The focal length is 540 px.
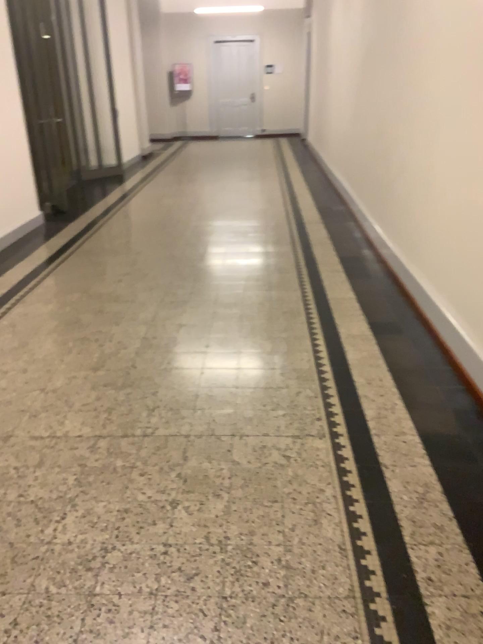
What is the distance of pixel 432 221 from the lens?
3580mm

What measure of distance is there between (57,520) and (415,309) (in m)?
2.56

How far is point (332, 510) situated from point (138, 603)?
733 millimetres

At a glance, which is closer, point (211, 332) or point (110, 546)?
point (110, 546)

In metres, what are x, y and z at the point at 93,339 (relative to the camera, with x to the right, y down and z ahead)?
(-0.89, 0.15, 3.27)

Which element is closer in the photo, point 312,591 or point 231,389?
point 312,591

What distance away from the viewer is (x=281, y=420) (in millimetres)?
2457

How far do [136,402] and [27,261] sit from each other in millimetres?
2611

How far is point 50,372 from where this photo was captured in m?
2.90

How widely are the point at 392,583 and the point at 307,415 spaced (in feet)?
3.05

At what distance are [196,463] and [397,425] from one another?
91 centimetres

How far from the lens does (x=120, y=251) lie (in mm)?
4922

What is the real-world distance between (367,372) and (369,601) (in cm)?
139

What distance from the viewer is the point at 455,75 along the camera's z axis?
10.6 ft

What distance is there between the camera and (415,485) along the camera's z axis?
205cm

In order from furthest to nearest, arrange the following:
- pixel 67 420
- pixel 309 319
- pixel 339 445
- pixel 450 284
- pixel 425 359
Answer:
pixel 309 319 → pixel 450 284 → pixel 425 359 → pixel 67 420 → pixel 339 445

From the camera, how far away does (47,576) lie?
1.71 meters

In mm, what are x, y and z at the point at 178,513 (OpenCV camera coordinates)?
(-223, 713, 1938)

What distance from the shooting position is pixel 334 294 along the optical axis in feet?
12.7

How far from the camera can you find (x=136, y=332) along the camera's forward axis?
3355mm

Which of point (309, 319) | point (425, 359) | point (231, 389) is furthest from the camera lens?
point (309, 319)

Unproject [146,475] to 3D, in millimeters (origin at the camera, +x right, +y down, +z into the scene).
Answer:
(-373, 633, 2123)

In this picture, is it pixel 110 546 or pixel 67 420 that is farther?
pixel 67 420
